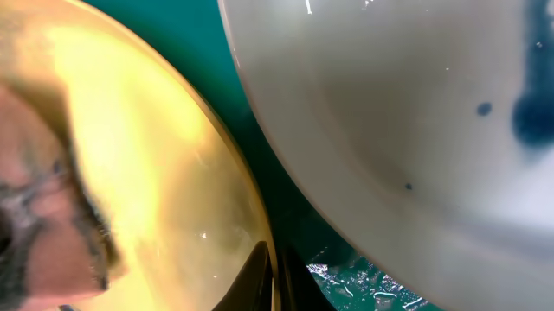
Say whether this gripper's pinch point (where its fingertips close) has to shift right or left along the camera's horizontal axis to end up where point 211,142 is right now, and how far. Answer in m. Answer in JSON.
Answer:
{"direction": "left", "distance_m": 0.021}

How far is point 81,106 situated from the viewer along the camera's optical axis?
105mm

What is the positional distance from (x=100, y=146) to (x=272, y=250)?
0.076 meters

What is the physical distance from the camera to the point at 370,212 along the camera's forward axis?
8.5 cm

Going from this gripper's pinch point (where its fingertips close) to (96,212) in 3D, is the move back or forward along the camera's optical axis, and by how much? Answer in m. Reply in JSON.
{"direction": "forward", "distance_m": 0.021}

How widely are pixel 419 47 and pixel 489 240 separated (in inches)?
2.24

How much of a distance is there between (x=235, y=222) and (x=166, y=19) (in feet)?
0.231

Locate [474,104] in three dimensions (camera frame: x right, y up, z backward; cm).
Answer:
(5.2, 1.3, -7.2)

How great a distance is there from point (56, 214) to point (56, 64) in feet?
0.203

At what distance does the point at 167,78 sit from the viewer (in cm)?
9.3

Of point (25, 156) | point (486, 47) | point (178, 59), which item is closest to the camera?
point (486, 47)

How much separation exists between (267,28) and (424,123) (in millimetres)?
49

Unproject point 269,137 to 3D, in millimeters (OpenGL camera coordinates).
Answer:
(-1, 5, -87)

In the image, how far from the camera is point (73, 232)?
0.391 ft

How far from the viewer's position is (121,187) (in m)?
0.109

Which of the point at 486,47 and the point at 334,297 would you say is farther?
the point at 334,297

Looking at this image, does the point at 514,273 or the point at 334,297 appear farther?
the point at 334,297

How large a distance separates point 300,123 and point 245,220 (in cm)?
3.9

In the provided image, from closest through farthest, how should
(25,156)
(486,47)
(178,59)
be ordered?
(486,47)
(178,59)
(25,156)

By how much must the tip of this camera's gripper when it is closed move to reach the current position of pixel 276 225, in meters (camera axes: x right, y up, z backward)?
(0.001, 0.010, -0.003)

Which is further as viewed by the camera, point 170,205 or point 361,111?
point 170,205

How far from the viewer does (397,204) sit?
0.269 feet

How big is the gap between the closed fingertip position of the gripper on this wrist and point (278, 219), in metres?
0.012

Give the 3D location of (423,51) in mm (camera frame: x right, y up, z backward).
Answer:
(38, 26, -71)

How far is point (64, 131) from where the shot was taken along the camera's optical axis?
110 millimetres

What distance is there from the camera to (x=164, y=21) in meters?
0.088

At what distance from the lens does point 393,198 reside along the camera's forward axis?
83 mm
